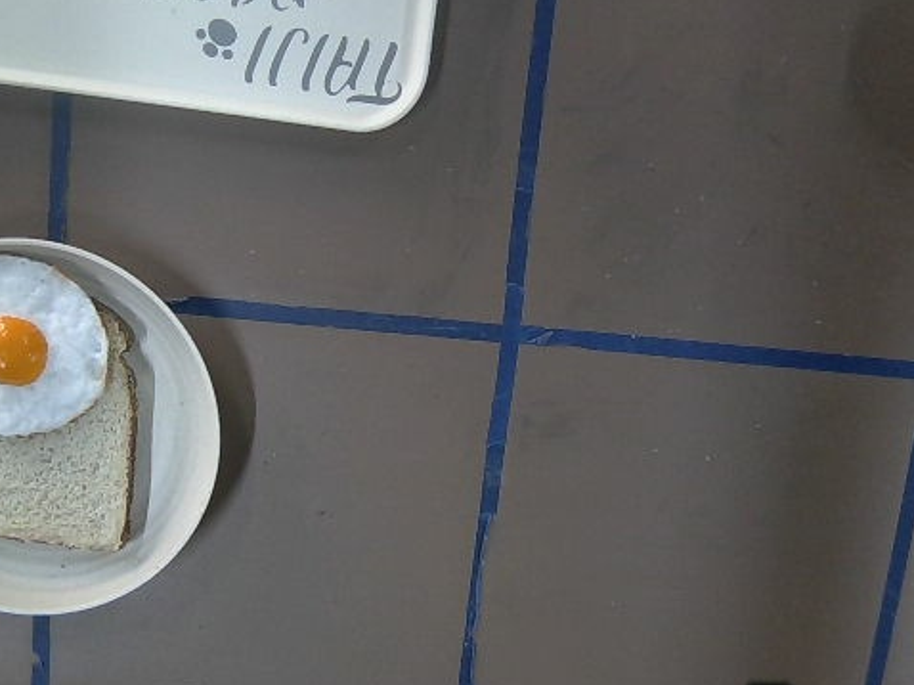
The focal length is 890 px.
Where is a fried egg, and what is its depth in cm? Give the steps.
Pixel: (18, 347)
Opposite edges: (17, 257), (17, 435)
Apparent size = 435 − 257 = 178 px
Physical size ≈ 9.1 cm
Depth = focal length × physical size ÷ apparent size = 890 × 9.1 ÷ 178 = 45.5 cm
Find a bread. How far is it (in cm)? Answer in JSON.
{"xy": [56, 486], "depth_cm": 47.1}
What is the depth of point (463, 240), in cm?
47.2
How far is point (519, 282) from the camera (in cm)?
47.6
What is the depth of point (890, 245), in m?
0.476
